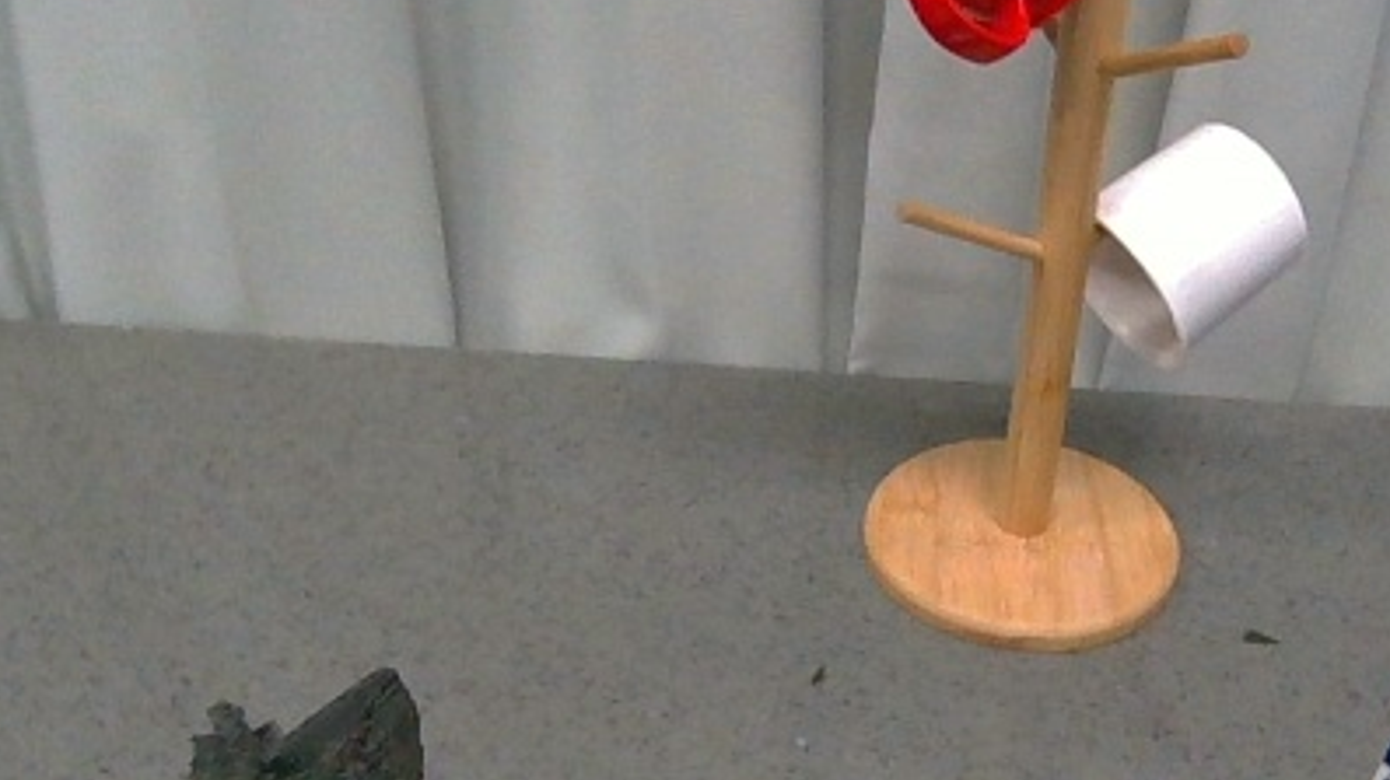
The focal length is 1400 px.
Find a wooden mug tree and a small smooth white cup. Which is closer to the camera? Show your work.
Wooden mug tree: at (1017, 543), depth: about 56.9 cm
Small smooth white cup: at (1202, 222), depth: about 49.8 cm
Comparison: 49.8 < 56.9
Closer to the camera: small smooth white cup
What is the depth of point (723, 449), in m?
0.635
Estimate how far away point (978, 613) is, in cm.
53.1
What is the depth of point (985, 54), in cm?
40.2
